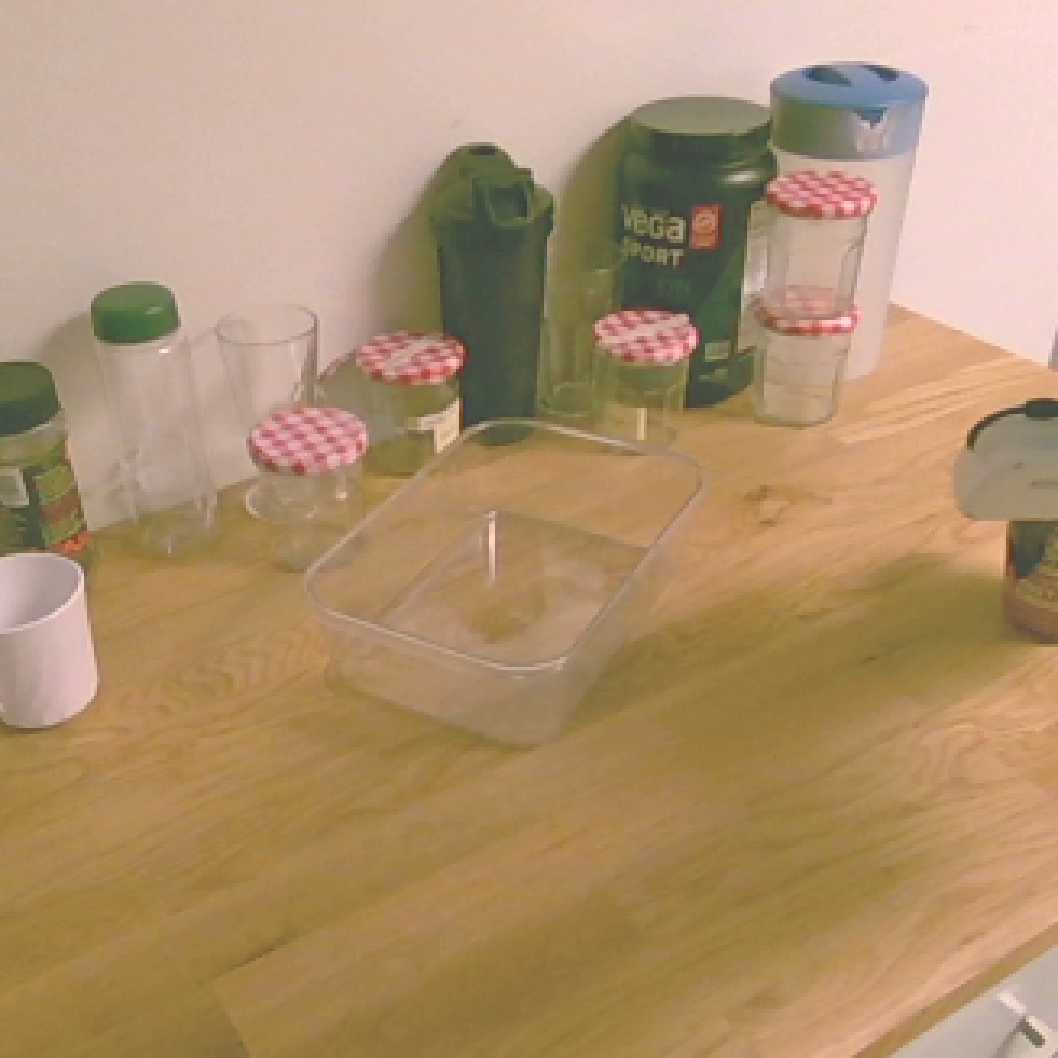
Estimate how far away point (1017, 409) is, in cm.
64.9
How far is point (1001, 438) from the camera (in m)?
0.668
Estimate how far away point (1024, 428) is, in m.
0.660
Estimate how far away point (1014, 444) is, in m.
0.662
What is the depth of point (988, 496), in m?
0.699
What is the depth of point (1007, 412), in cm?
65.3
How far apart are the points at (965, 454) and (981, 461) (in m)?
0.022
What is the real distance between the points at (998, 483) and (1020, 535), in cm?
8.6
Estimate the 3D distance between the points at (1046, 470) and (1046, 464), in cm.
0.8
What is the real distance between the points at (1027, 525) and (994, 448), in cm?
9.5
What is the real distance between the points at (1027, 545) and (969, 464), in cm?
10.2
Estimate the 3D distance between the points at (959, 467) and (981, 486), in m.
0.025
